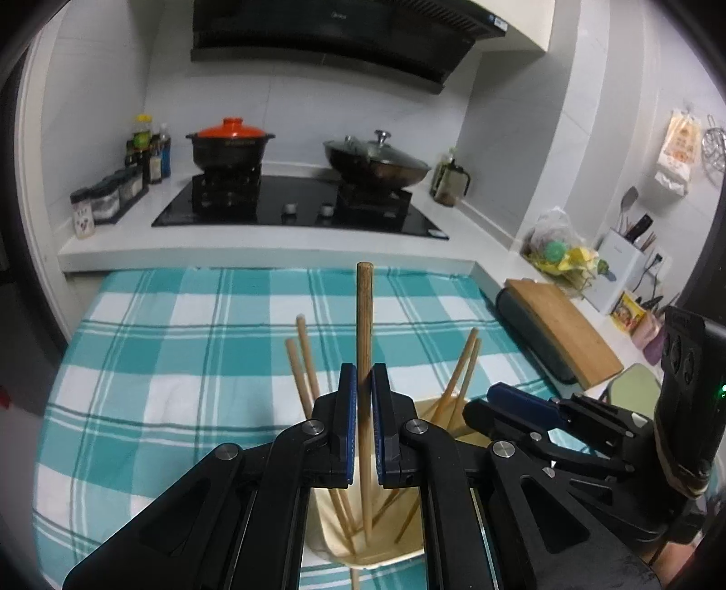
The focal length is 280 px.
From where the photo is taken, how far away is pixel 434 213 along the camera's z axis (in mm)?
901

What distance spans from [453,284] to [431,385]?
1.067 feet

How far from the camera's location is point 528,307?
51.1 centimetres

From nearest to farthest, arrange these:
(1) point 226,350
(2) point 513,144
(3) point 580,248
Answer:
(1) point 226,350 < (3) point 580,248 < (2) point 513,144

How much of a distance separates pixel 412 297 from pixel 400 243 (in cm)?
14.5

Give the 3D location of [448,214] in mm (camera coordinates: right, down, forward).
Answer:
(317, -313, 952)

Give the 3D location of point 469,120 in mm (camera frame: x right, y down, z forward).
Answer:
(449, -741, 916)

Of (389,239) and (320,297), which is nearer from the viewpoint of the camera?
(320,297)

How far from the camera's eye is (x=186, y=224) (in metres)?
0.512

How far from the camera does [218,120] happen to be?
741 millimetres

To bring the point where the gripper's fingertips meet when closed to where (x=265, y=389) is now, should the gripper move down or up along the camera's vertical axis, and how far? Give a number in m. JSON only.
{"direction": "down", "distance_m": 0.080}

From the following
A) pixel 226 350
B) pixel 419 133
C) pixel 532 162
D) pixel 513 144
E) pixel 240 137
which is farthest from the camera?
pixel 419 133

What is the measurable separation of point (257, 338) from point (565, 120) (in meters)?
0.983

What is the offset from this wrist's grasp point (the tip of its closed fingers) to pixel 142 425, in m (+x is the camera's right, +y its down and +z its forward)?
(-0.267, 0.119, 0.108)

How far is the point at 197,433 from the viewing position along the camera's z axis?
0.858 ft

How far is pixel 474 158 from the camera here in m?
0.931

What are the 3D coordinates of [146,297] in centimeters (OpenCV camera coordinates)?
(-38.5, -0.6, 39.7)

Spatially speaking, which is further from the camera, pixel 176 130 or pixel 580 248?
pixel 176 130

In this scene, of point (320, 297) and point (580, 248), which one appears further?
point (580, 248)

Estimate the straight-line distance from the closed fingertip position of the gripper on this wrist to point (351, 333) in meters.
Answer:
0.324

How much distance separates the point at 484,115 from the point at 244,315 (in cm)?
107.6

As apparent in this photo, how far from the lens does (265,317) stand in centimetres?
43.5

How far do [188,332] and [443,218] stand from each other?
0.813m

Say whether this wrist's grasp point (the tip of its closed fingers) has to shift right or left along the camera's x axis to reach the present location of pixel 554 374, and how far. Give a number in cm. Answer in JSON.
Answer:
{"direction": "right", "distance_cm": 36.8}

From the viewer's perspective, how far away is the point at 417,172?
2.281ft

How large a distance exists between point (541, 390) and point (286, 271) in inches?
21.76

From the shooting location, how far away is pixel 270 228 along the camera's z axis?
0.566 m
